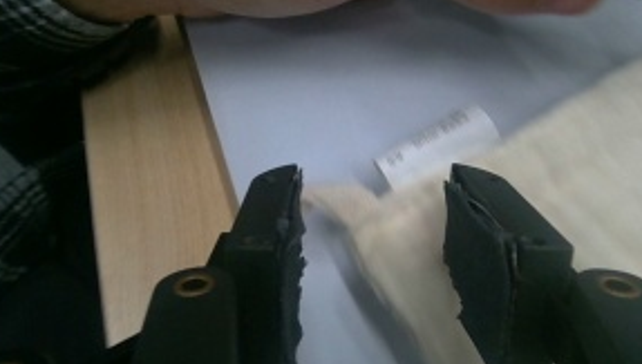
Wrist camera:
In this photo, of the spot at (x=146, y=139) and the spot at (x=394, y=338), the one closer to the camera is the spot at (x=394, y=338).
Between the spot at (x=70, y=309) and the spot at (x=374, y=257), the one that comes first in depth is the spot at (x=374, y=257).
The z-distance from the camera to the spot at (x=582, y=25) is 15cm.
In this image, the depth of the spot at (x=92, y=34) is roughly 17cm.
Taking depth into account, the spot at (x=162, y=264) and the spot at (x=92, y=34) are 8cm apart.
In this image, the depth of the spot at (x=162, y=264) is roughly 15cm.
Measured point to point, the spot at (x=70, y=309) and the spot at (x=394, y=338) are 17cm apart.
